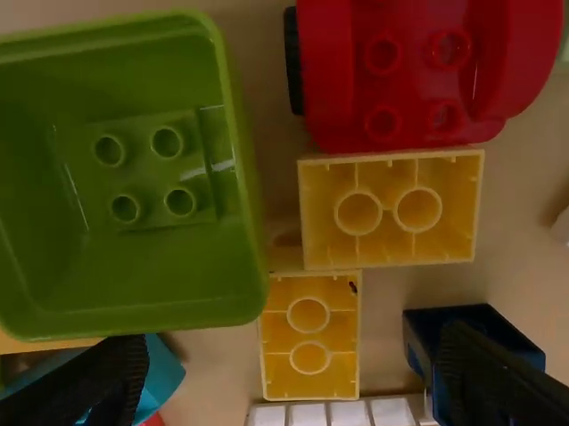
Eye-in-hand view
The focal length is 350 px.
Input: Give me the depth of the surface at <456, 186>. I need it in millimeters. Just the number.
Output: 93
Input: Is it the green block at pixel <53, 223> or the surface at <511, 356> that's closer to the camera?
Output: surface at <511, 356>
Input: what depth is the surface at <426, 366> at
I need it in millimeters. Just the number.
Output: 106
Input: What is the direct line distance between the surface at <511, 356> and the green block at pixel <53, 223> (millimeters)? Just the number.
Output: 119
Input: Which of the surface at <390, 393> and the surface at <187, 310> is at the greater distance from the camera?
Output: surface at <390, 393>
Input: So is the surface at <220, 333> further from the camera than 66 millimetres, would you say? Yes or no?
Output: yes
